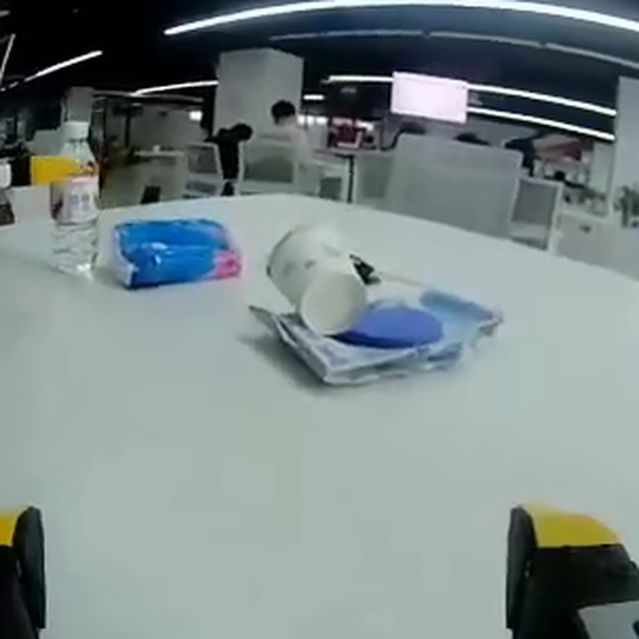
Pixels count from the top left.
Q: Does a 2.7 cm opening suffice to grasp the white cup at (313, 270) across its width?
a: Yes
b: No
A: b
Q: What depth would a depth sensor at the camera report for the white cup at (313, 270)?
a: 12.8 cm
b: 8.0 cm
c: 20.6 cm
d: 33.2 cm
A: d
